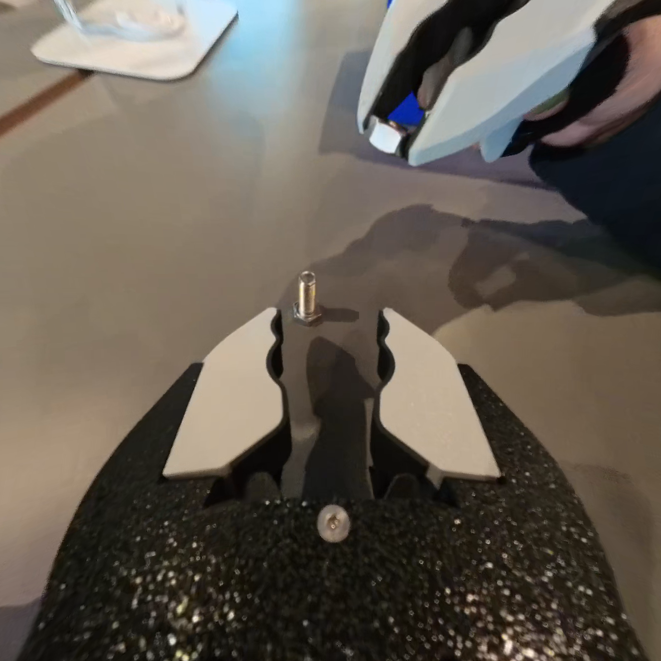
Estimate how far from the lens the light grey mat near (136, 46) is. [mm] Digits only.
312
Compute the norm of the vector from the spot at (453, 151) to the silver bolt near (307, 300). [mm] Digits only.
95
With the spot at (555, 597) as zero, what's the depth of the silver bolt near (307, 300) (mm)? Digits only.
116
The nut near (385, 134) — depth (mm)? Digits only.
95
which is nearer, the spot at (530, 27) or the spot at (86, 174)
spot at (530, 27)
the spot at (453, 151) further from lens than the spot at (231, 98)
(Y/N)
N
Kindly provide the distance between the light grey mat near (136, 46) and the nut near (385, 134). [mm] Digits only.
409
